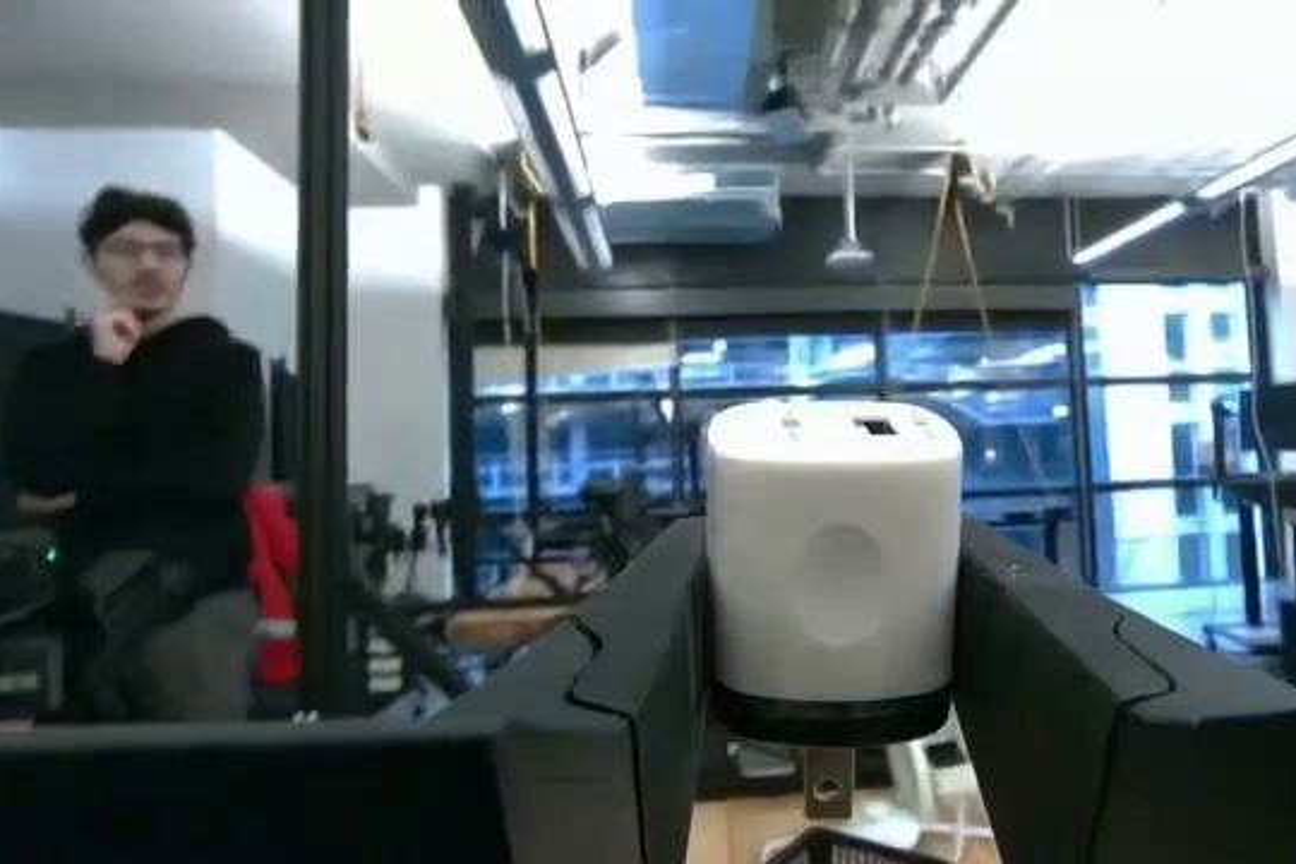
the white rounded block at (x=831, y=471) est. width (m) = 0.028
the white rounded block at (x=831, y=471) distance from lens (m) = 0.084
